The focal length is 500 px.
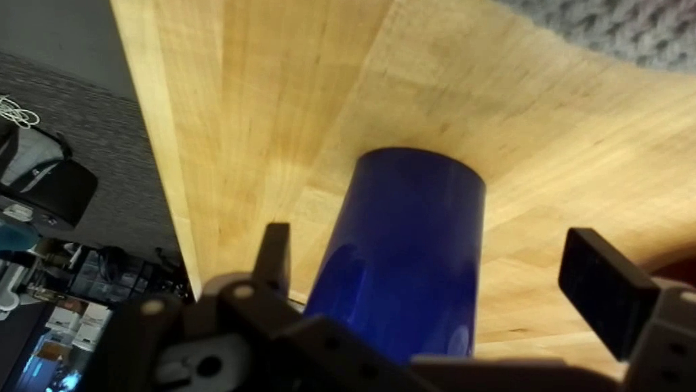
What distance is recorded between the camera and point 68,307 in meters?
5.247

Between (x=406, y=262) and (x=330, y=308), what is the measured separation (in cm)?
3.4

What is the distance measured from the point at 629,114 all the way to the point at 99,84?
2624mm

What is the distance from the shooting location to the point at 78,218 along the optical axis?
12.102ft

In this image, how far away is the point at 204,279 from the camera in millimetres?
690

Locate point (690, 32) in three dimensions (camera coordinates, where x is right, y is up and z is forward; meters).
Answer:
(0.075, 0.036, 0.111)

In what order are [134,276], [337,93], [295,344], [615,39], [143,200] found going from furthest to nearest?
[134,276] → [143,200] → [337,93] → [615,39] → [295,344]

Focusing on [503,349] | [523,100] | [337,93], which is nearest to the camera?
[523,100]

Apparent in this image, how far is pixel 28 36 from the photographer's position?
214.7 cm

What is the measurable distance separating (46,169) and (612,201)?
3893 mm

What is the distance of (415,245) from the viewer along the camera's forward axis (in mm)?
194

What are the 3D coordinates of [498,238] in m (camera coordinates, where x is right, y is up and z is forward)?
(0.086, -0.024, 0.287)

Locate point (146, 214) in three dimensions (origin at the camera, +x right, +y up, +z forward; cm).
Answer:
(-175.4, -16.2, 429.5)

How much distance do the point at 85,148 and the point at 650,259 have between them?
3541mm

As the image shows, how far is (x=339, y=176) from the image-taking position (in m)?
0.269

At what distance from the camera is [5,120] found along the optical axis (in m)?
3.121

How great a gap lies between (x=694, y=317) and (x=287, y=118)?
16.6 cm

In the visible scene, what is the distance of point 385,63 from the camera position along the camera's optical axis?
17.3 cm

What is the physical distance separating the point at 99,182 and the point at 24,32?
1.917 m

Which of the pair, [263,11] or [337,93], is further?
[337,93]

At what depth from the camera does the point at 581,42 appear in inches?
4.80

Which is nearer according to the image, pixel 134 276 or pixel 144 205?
pixel 144 205
